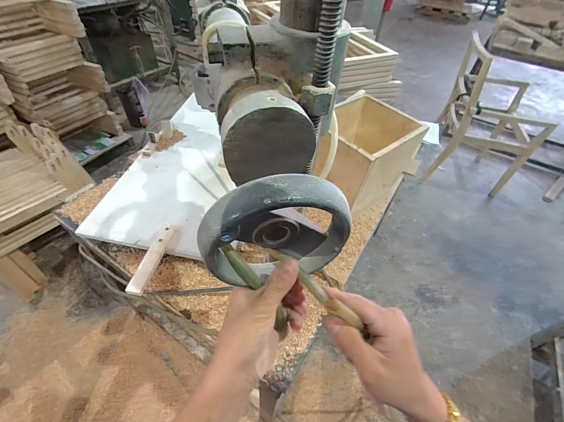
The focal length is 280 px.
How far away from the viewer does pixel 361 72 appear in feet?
6.050

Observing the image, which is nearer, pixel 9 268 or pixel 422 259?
pixel 9 268

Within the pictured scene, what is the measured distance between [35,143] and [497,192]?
9.307 feet

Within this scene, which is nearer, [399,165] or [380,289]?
[399,165]

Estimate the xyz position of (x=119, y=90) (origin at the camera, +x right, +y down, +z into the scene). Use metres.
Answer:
(-1.238, -0.919, 2.154)

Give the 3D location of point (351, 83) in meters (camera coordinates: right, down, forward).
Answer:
(0.476, -0.869, 1.927)

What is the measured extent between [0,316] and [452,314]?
2362 mm

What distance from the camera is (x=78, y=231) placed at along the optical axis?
2.356 ft

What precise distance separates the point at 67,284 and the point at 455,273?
82.93 inches

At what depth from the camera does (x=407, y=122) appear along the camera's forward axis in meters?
0.780

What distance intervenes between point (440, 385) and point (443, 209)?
1.124 m

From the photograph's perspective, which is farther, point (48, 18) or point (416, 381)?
point (48, 18)

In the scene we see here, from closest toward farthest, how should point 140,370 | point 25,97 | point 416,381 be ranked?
point 416,381, point 140,370, point 25,97

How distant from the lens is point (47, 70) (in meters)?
1.533

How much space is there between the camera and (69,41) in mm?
1595

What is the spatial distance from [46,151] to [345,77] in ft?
5.763

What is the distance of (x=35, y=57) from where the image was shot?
1.453 metres

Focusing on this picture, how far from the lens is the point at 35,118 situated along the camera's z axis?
5.105 feet

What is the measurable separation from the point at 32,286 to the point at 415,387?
1799mm

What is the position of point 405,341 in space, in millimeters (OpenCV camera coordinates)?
(107, 113, 245)

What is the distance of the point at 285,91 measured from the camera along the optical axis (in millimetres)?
275

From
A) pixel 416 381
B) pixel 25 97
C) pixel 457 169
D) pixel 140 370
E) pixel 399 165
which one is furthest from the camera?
pixel 457 169

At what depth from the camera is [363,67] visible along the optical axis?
5.965ft
